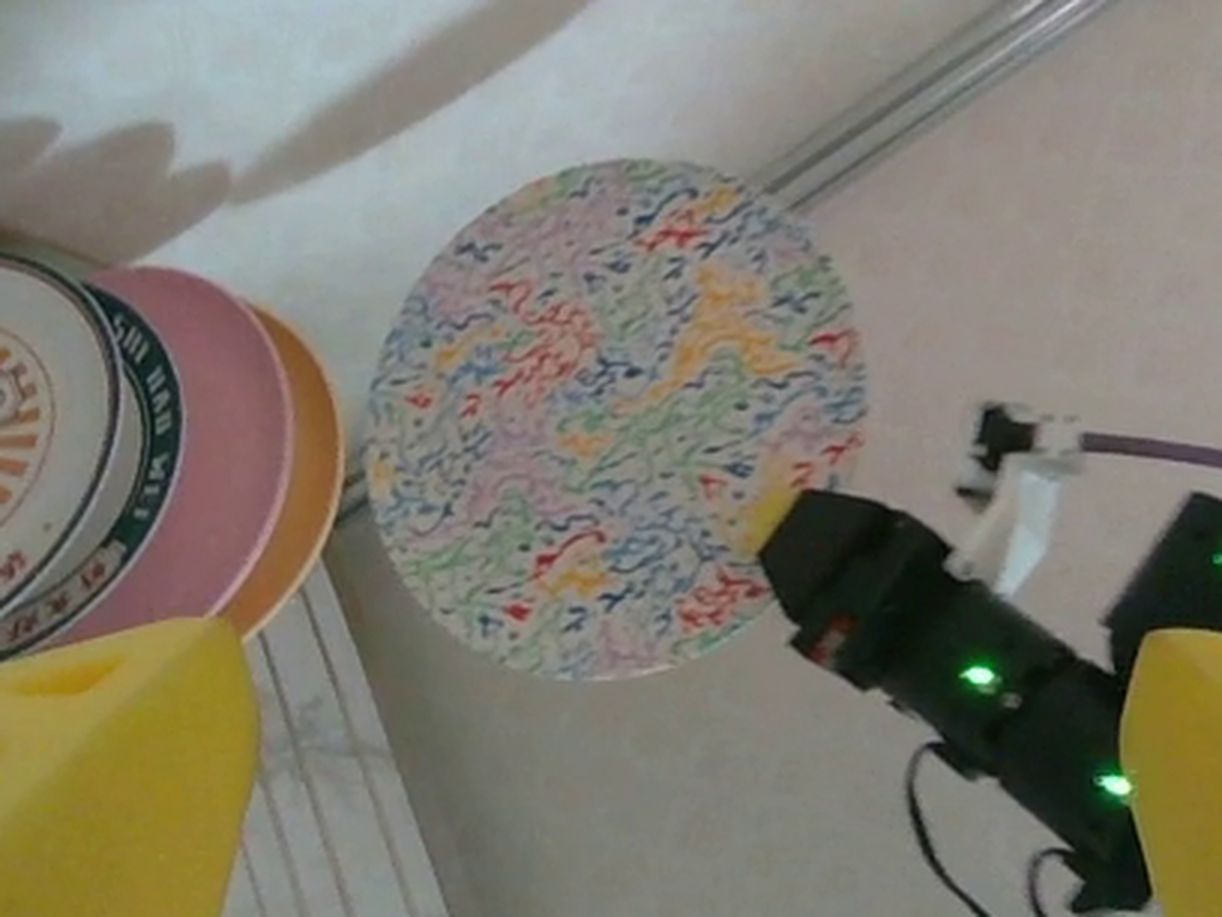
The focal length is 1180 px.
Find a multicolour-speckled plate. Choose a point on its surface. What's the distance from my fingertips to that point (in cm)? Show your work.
Where the fingertips would meet: pixel (690, 687), depth: about 9.5 cm
Multicolour-speckled plate: pixel (627, 355), depth: about 56.4 cm
Ahead = object depth - fingertip depth = 56.4 - 9.5 = 46.9 cm
Right of the fingertips: about -2.6 cm
Down from the fingertips: about -1.4 cm
Distance = sqrt(ahead^2 + right^2 + down^2) = sqrt(46.9^2 + (-2.6)^2 + (-1.4)^2) = 47.0 cm
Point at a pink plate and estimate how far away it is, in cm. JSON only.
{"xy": [235, 474], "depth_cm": 50.2}
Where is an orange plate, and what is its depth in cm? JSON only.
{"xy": [312, 489], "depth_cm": 53.0}
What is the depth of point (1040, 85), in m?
0.814
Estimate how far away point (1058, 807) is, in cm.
38.7
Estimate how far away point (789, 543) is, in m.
0.478
